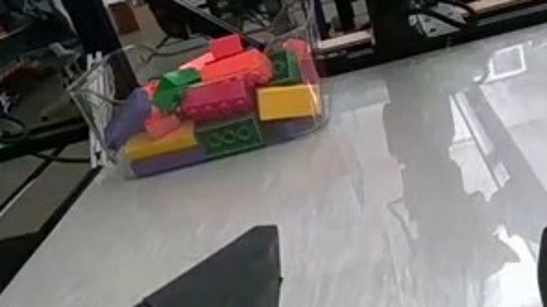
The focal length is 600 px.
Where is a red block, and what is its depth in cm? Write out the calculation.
Location: (217, 102)
Endpoints: (181, 108), (252, 93)
Span in pixels = √((252 − 181)² + (108 − 93)²) = 73 px
Real span ≈ 7.3 cm
Depth = focal length × real span / span in pixels = 600 × 7.3 / 73 = 60.0 cm
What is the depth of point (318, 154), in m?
0.556
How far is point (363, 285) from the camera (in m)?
0.367
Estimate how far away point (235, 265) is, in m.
0.086
